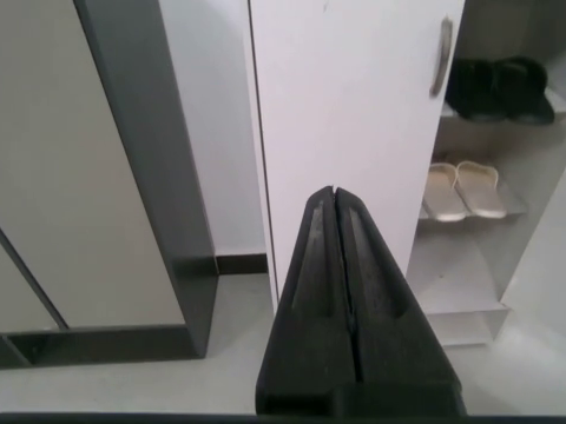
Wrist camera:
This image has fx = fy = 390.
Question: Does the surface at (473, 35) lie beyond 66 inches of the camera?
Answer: No.

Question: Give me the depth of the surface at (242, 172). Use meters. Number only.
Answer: 0.970

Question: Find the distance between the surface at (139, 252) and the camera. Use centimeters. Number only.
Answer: 72.8

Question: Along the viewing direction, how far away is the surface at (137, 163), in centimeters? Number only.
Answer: 62.2

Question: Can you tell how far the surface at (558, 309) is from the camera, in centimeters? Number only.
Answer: 76.7

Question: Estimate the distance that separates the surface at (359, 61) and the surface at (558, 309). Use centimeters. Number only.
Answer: 67.2

